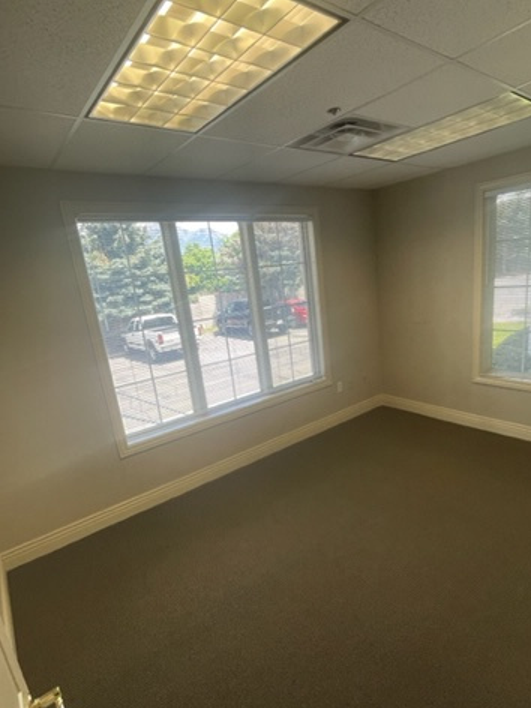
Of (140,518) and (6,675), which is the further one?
(140,518)

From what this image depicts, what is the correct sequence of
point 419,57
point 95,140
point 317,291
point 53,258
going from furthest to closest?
point 317,291
point 53,258
point 95,140
point 419,57

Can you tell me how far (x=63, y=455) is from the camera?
2746 mm

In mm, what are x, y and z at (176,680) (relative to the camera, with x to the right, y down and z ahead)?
(-388, 1440, 1642)

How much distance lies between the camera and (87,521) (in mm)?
2833

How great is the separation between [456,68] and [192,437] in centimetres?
286

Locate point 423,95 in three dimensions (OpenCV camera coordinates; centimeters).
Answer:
(77, -123, 190)

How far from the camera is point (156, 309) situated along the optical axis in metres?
3.10

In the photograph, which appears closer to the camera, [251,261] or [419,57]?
[419,57]

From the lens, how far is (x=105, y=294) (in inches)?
114

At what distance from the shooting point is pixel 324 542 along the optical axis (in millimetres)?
2379

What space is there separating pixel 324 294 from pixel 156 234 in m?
1.68

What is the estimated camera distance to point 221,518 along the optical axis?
2.80m

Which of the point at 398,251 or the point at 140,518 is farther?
the point at 398,251

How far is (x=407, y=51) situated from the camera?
1.52 metres

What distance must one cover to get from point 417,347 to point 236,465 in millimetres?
2284

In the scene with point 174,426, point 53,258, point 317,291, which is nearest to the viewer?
point 53,258

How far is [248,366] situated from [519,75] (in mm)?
2662

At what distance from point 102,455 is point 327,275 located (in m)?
2.61

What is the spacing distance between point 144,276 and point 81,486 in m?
1.58

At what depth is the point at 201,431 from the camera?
10.9ft

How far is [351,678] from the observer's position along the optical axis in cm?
151

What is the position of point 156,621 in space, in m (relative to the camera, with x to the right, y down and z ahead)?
(-0.56, 1.41, 1.98)
